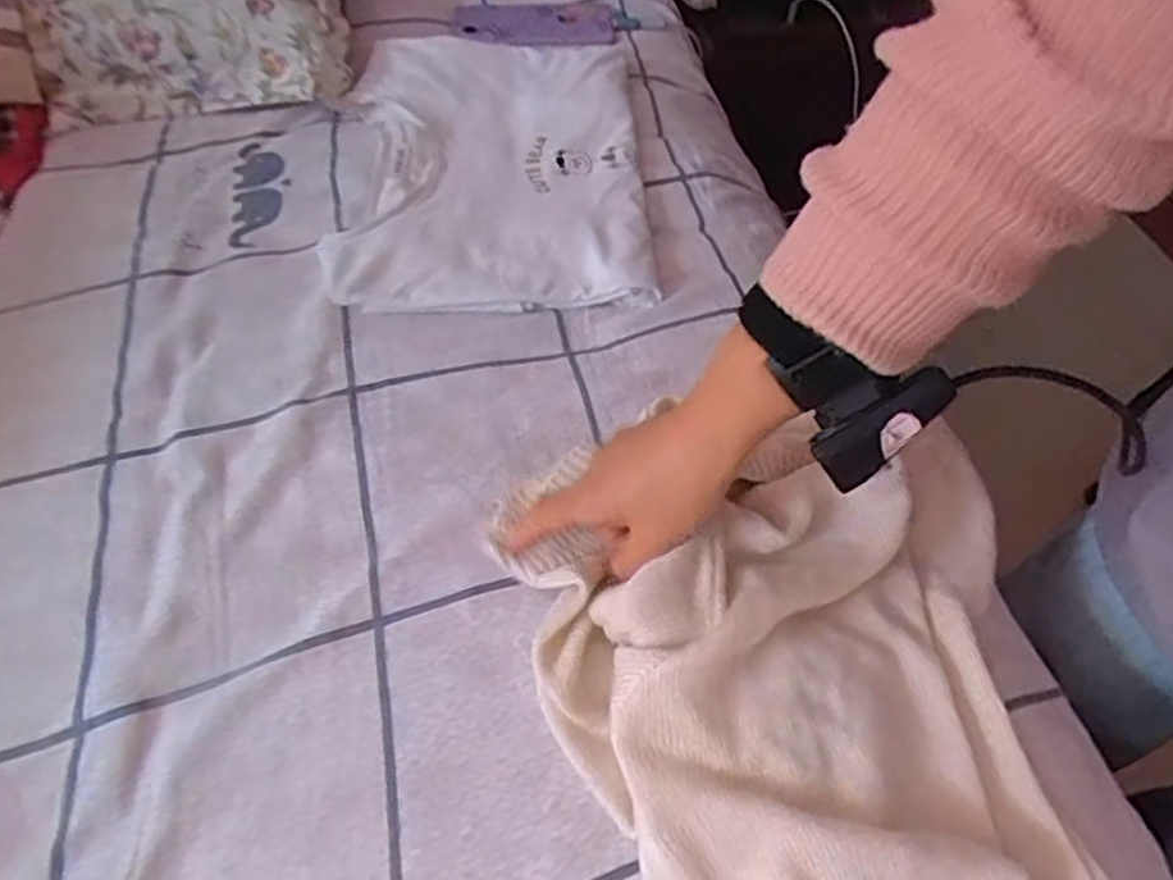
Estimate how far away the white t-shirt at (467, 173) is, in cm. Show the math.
Edge pixels: (318, 251), (653, 251)
Actual size ≈ 27.7 cm
Apparent size = 653 − 318 = 335 px
Focal length ≈ 810 px
Distance = focal length × actual size / apparent size = 810 × 27.7 / 335 = 67.0 cm
